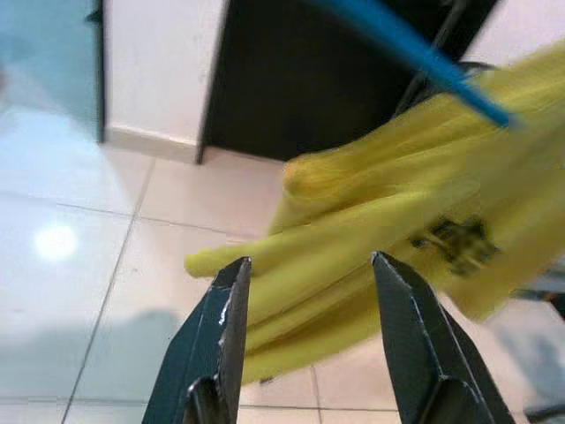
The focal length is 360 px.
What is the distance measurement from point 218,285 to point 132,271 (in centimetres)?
87.9

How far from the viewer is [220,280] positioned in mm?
93

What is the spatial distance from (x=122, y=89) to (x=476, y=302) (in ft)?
3.607

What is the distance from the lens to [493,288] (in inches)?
9.22

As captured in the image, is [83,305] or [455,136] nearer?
[455,136]

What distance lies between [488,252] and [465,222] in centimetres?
2.8

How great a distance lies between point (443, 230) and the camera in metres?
0.210

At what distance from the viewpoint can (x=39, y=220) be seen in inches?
35.01

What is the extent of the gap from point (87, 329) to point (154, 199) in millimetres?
408

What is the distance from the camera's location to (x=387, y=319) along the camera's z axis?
9.7 centimetres

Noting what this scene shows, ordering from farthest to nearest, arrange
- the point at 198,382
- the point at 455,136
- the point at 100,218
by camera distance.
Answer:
1. the point at 100,218
2. the point at 455,136
3. the point at 198,382

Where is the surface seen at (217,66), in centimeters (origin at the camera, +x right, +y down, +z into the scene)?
(-19.8, -42.5, 105.1)

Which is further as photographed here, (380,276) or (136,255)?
(136,255)

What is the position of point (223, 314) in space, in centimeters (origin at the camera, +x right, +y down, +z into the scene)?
(-1.4, 2.4, 8.1)

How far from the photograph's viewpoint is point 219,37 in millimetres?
1005

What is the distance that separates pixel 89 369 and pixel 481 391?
2.747 feet

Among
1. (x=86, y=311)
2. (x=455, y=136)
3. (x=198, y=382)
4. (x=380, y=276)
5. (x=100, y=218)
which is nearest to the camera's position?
(x=198, y=382)

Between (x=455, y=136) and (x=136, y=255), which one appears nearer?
(x=455, y=136)

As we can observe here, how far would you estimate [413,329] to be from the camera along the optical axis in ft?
0.261

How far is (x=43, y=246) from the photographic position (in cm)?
85.4

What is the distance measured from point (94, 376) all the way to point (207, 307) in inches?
31.25

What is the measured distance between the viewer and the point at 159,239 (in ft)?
3.162

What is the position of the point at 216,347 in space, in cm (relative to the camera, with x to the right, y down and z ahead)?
(-1.4, 2.8, 7.3)
